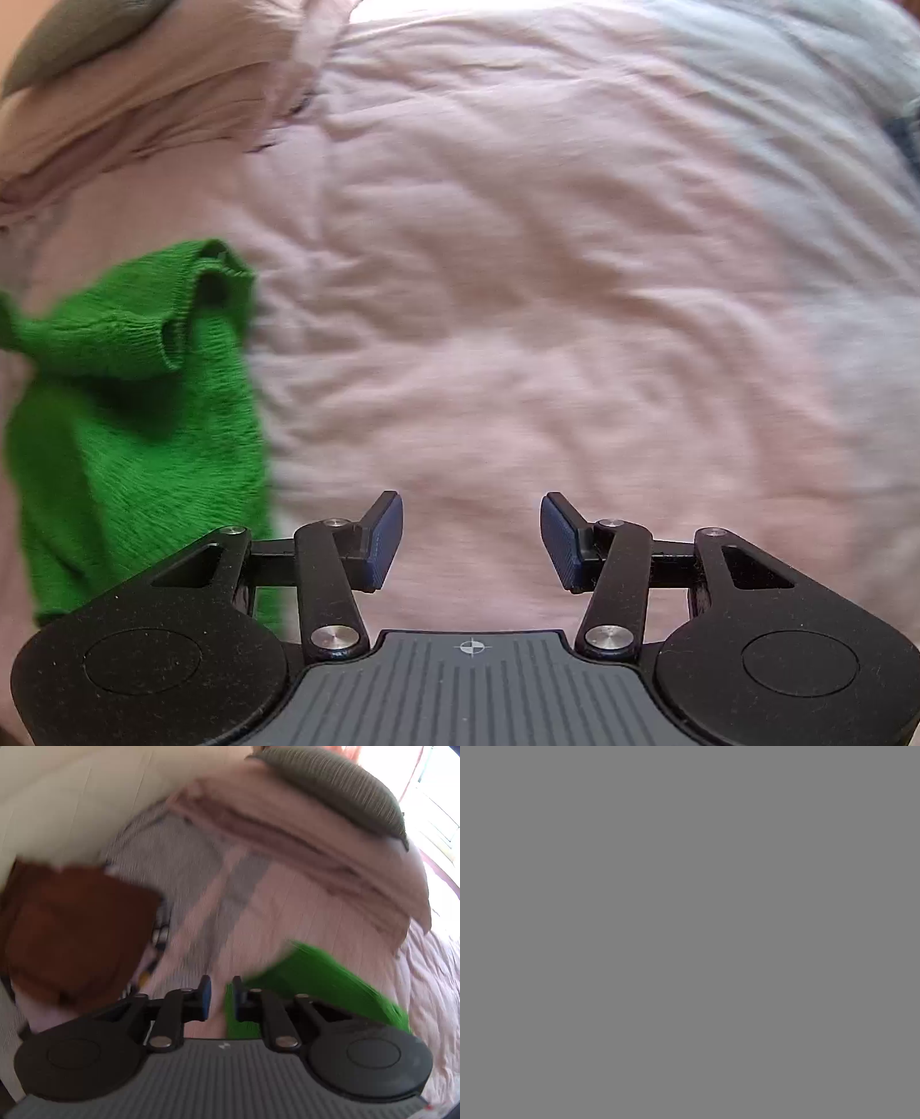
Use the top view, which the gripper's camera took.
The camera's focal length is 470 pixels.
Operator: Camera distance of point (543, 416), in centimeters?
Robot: From the lens, point (543, 416) is about 27.9 centimeters away.
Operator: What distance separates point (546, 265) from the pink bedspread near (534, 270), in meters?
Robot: The actual distance between point (546, 265) and the pink bedspread near (534, 270) is close to 0.010 meters.
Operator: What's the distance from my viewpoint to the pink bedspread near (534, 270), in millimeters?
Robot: From the viewpoint of this photo, the pink bedspread near (534, 270) is 325 millimeters away.
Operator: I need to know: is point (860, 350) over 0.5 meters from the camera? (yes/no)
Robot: No.
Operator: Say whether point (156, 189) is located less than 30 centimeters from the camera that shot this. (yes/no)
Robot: No.
